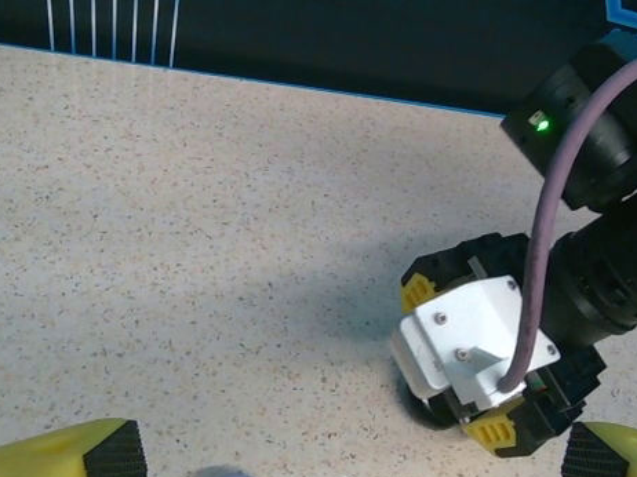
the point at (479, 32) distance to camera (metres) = 0.620
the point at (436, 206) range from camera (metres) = 0.529
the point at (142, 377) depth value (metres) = 0.334
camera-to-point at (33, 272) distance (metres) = 0.361
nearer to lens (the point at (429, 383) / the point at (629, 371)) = point at (429, 383)
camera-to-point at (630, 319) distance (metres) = 0.260
